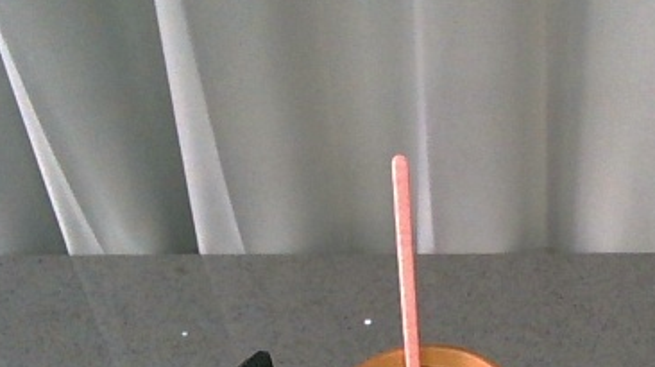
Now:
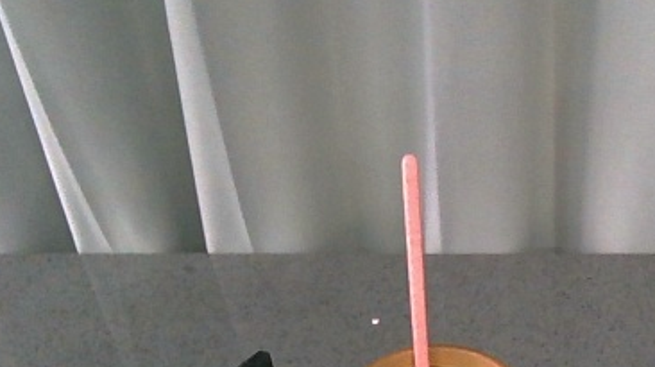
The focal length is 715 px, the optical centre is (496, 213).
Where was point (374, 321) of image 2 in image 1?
[367, 321]
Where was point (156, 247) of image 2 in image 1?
[148, 249]
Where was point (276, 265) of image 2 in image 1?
[268, 266]
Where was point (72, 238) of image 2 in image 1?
[63, 241]
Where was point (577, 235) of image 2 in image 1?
[569, 234]
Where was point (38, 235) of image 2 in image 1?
[29, 237]
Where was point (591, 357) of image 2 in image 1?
[583, 356]
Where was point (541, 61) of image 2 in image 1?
[532, 61]
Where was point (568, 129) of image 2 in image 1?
[560, 129]
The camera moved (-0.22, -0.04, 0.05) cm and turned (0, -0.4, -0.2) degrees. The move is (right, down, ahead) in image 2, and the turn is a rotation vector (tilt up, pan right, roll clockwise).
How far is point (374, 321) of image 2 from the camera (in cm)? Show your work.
In image 1: (367, 321)
Lens distortion: small
Corrected for the turn = (367, 321) rotated by (0, 0.4, 0.2) degrees = (372, 320)
Disparity in x = 372 - 374 = -2 px, too small to triangulate
Estimated depth: about 56.1 cm
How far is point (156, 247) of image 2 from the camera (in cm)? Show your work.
In image 1: (148, 249)
Lens distortion: small
Corrected for the turn = (148, 249) rotated by (0, 0.4, 0.2) degrees = (154, 248)
Disparity in x = 154 - 156 = -2 px, too small to triangulate
Estimated depth: about 66.2 cm
